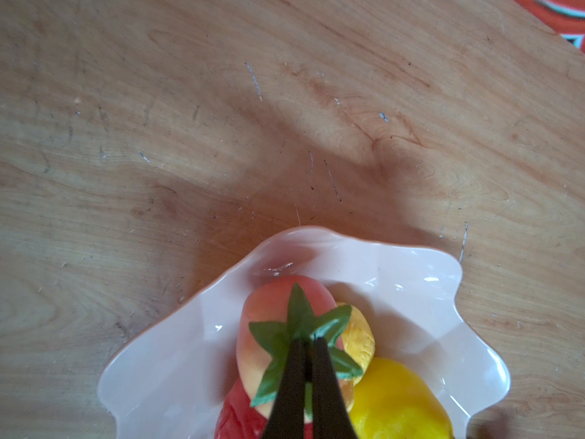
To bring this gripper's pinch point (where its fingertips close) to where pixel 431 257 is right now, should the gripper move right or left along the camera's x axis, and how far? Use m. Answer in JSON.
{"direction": "right", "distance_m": 0.079}

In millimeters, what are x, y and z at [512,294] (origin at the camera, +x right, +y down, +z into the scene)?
(227, 72, 243)

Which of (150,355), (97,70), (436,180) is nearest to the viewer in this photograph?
(150,355)

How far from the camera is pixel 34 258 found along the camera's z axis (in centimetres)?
16.3

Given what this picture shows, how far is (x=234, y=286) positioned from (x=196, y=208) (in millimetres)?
64

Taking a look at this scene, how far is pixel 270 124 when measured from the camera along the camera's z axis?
0.18 metres

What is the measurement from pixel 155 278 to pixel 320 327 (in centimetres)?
13.2

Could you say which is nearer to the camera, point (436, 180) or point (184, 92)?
point (184, 92)

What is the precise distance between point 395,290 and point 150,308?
0.572 feet

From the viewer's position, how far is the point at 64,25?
0.15 m

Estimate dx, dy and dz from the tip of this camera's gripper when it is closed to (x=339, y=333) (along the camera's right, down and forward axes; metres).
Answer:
(0.015, -0.003, 0.009)

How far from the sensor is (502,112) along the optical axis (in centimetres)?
21.4

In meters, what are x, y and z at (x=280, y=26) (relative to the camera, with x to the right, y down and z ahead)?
(-0.008, -0.129, 0.171)

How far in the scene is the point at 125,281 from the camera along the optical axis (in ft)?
0.57

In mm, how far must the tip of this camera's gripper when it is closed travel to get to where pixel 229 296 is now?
66

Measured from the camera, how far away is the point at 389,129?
0.20 meters

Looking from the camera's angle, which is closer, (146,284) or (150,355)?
(150,355)

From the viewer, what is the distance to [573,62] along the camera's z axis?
0.22m

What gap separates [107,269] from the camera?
172mm

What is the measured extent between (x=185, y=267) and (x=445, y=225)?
0.22 metres

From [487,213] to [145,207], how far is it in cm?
29.0

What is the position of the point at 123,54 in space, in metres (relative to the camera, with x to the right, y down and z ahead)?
(-0.106, -0.097, 0.157)

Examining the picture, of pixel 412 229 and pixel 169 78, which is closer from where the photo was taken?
pixel 169 78

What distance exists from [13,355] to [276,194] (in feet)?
0.64

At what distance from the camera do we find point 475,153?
8.41 inches

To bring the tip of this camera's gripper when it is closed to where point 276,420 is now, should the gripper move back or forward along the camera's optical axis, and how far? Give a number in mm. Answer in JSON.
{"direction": "back", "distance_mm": 35}

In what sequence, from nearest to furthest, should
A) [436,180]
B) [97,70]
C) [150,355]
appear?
[150,355]
[97,70]
[436,180]
